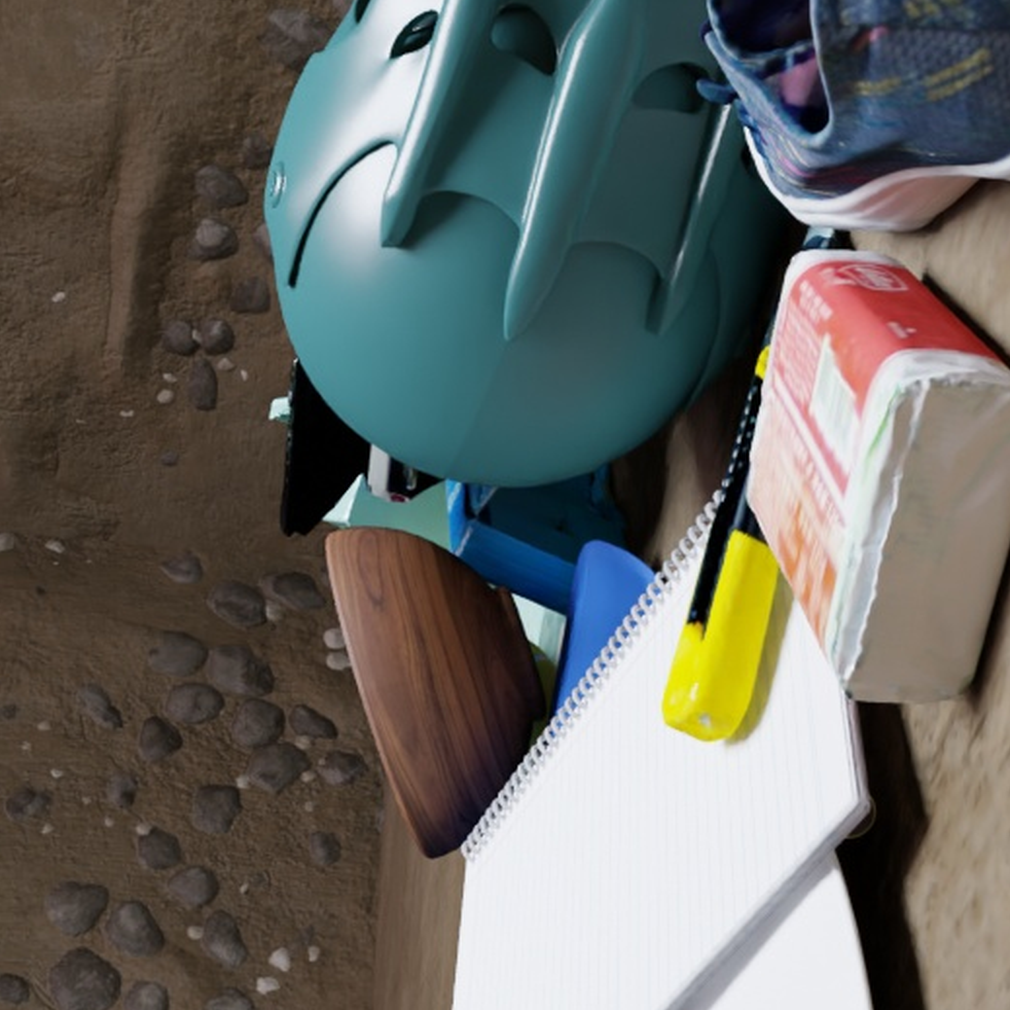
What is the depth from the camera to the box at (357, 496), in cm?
101.8
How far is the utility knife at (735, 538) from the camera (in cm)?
52.0
